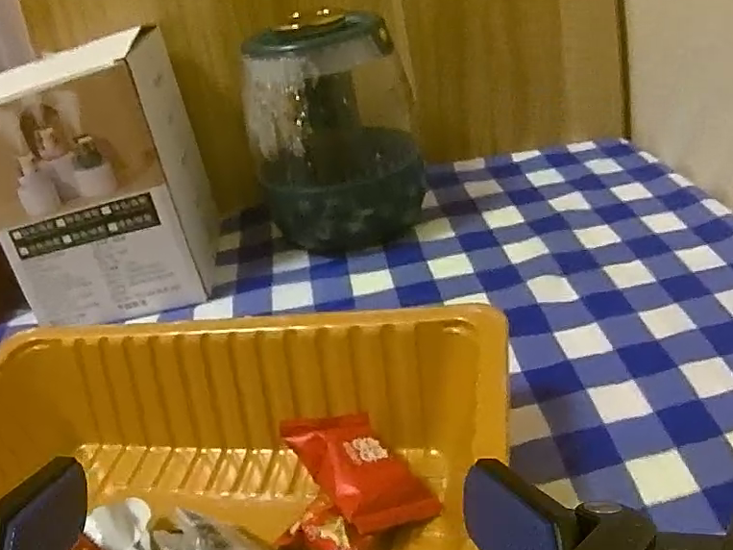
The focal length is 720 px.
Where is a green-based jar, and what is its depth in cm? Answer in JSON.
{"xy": [336, 133], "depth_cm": 47.5}
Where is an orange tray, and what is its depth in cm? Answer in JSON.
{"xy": [221, 373], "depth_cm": 35.7}
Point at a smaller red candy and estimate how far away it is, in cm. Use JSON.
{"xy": [331, 537], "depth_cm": 28.0}
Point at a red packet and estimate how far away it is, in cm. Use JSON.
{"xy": [360, 474], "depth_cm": 29.5}
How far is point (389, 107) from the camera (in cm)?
47.5
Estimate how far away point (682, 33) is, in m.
0.47
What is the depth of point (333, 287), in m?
0.49
